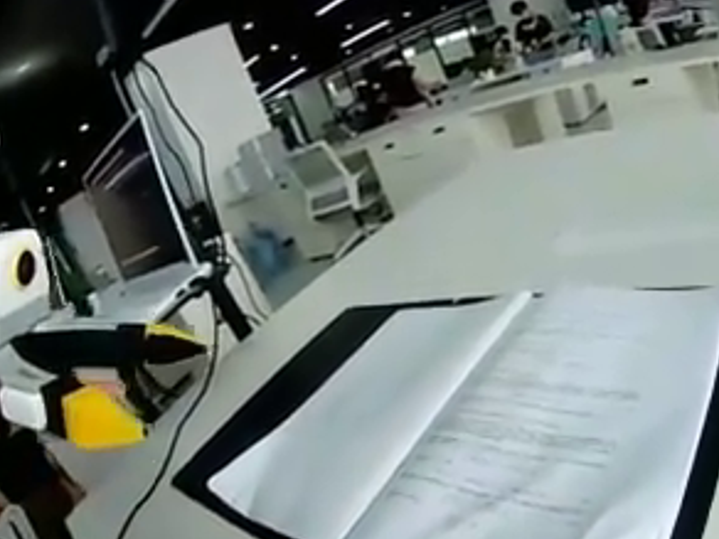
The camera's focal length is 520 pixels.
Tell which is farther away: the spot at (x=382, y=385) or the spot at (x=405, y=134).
Farther: the spot at (x=405, y=134)
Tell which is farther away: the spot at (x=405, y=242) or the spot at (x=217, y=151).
Farther: the spot at (x=217, y=151)
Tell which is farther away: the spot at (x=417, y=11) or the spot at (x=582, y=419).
Farther: the spot at (x=417, y=11)
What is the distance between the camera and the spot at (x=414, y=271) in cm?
The spot at (x=414, y=271) sits about 69.5cm away.
